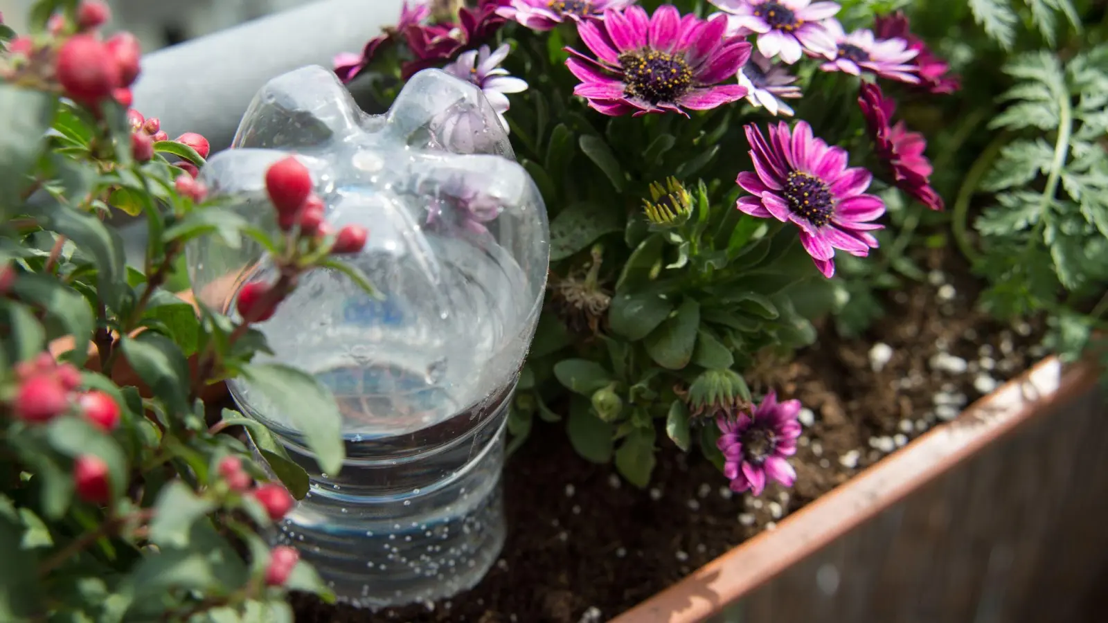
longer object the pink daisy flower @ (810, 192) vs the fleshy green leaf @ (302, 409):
pink daisy flower
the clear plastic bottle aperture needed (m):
0.088
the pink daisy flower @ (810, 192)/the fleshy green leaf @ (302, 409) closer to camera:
fleshy green leaf
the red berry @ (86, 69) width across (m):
0.011
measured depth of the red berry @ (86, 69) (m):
0.283
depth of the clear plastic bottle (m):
0.404
